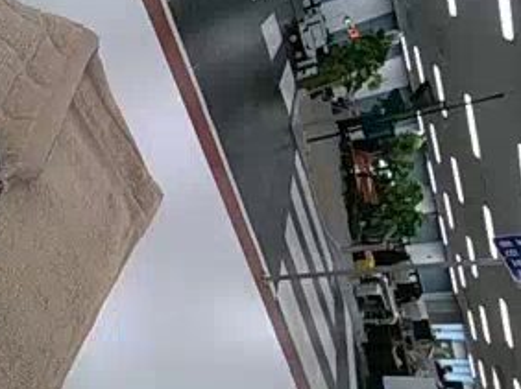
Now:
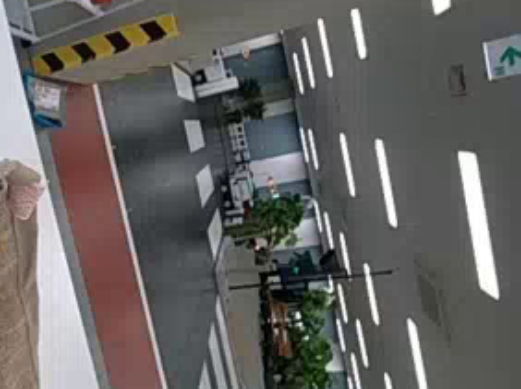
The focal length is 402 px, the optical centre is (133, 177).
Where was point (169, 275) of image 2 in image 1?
[244, 133]
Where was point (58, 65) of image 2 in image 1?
out of view
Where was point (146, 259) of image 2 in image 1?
[219, 118]
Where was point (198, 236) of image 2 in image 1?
[271, 96]
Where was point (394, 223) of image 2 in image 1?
[510, 36]
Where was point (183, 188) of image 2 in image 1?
[249, 43]
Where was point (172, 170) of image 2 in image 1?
[233, 26]
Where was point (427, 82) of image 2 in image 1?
out of view
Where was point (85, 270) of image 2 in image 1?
hidden
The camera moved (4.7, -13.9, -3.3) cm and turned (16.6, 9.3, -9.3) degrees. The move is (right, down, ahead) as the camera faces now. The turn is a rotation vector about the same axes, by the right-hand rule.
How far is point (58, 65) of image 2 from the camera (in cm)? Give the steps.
Same point in image 1: out of view, so can't triangulate
Depth by eye ≈ 215.0 cm
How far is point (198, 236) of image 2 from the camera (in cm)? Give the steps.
Same point in image 1: (271, 96)
Lens distortion: small
With the camera's turn undone = (271, 96) rotated by (-16.6, -9.3, 9.3) degrees = (202, 231)
Shift in y = 231 − 236 = -5 px, too small to triangulate
Depth by eye ≈ 581.5 cm
